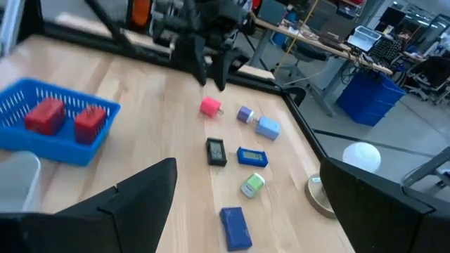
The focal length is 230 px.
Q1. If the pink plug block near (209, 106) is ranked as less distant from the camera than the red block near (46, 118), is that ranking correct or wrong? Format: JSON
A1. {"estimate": "wrong"}

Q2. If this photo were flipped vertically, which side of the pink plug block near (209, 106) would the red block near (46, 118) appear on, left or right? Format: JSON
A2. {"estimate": "left"}

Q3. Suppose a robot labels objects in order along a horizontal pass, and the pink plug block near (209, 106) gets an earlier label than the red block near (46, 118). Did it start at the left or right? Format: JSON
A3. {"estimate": "right"}

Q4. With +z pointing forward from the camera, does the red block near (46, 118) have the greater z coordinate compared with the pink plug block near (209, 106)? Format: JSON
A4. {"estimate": "no"}

